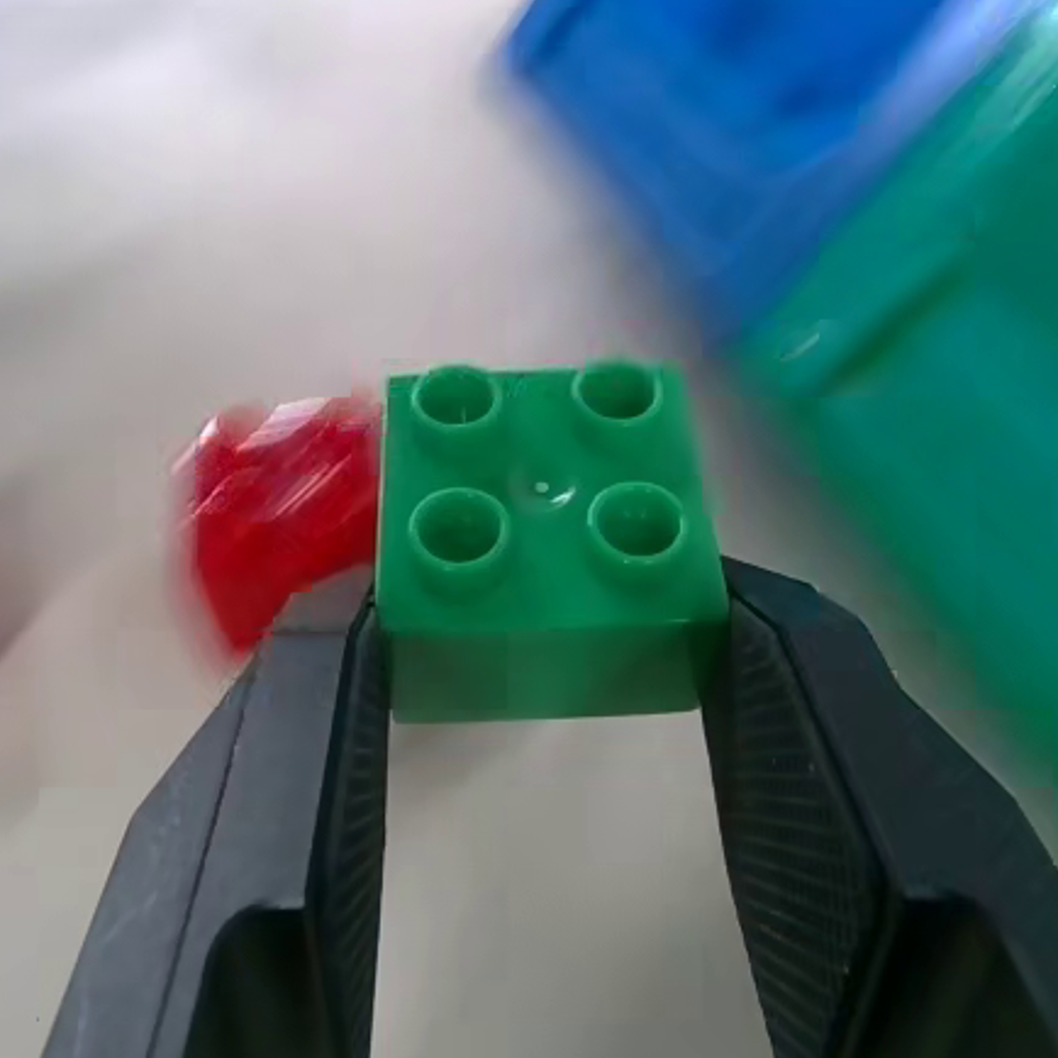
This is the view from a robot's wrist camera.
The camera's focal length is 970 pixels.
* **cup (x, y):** not in view
